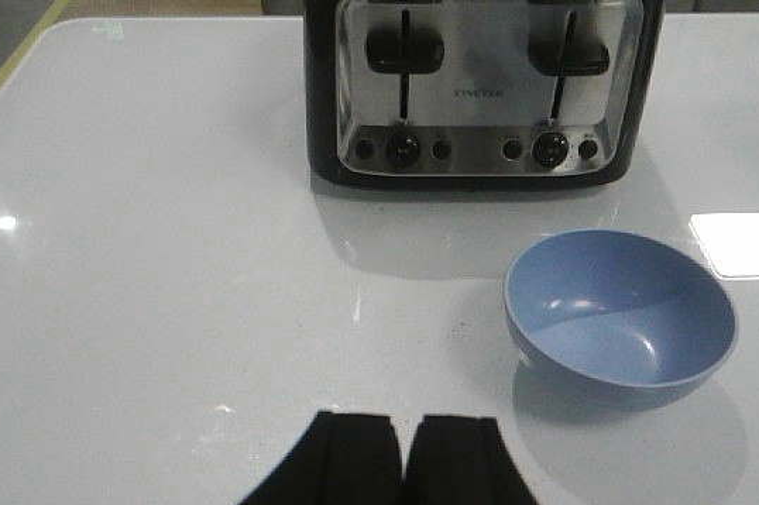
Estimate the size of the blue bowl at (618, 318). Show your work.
Actual span ≈ 13.2 cm
Opposite edges: (506, 274), (723, 361)
Span in pixels = √((723 - 506)² + (361 - 274)²) = 234 px
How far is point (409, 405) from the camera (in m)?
0.42
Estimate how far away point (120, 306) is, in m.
0.48
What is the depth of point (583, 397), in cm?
38.6
